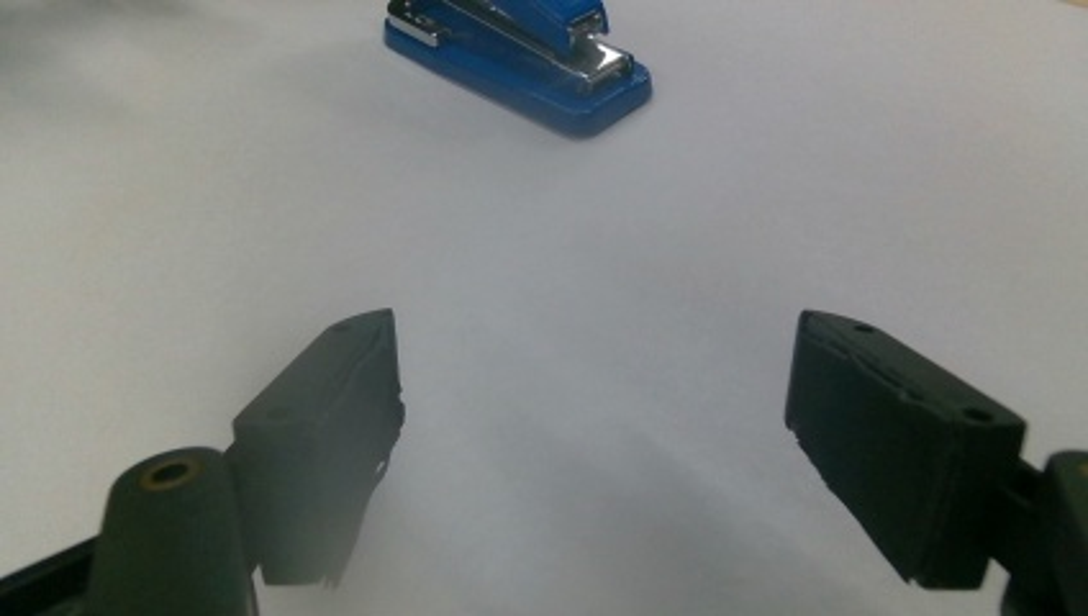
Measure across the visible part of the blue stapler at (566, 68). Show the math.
True size ≈ 9.5 cm
Edges: (429, 68), (645, 68)
Size in pixels = 645 - 429 = 216 px
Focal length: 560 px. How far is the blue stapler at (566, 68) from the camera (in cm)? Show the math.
Distance from the camera = focal length · true size / size in pixels = 560 · 9.5 / 216 = 24.6 cm
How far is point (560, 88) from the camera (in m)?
0.219
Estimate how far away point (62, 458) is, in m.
0.143
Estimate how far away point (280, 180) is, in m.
0.209
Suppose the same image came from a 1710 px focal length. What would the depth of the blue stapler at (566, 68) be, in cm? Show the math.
Distance from the camera = focal length · true size / size in pixels = 1710 · 9.5 / 216 = 75.2 cm
